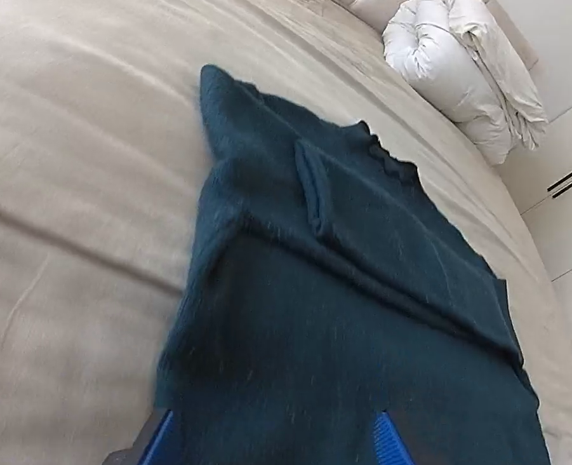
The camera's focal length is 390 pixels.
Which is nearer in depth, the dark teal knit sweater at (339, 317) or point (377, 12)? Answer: The dark teal knit sweater at (339, 317)
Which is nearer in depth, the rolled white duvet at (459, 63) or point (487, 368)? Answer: Point (487, 368)
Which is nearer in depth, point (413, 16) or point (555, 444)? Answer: Point (555, 444)
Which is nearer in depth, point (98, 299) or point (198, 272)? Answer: Point (98, 299)
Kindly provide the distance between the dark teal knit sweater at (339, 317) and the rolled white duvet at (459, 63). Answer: 123.5 centimeters
